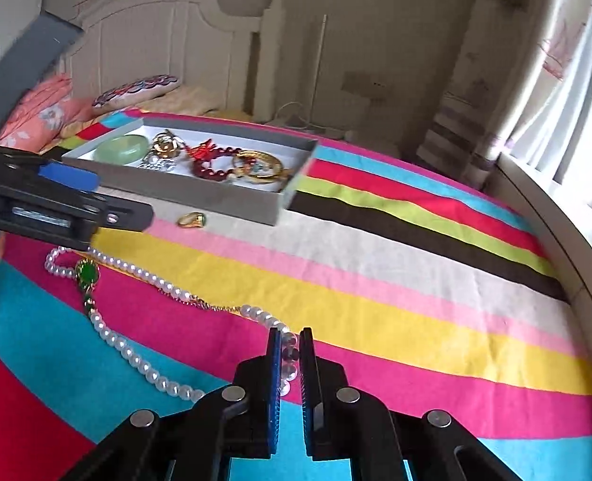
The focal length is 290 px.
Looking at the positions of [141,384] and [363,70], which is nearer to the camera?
[141,384]

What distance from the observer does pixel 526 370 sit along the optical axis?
156 mm

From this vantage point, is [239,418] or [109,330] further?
[109,330]

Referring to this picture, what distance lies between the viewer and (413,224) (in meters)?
0.294

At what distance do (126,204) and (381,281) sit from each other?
186mm

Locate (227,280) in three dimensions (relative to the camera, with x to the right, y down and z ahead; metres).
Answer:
(-0.047, 0.027, 0.193)

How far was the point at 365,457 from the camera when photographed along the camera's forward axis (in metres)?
0.048

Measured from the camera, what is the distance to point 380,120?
105.6 cm

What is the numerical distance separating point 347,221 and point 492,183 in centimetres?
49.6

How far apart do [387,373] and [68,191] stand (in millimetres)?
201

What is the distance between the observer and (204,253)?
211 mm

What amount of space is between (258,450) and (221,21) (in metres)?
1.340

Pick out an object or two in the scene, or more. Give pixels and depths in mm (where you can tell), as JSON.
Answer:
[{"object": "ring", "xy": [192, 219]}, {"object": "tray", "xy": [203, 197], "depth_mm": 247}]

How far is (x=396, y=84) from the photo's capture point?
3.139 ft

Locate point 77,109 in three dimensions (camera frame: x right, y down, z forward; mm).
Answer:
(-986, -636, 958)

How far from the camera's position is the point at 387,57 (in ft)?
2.979

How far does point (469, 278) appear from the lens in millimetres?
235

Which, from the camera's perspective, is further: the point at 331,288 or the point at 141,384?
the point at 331,288
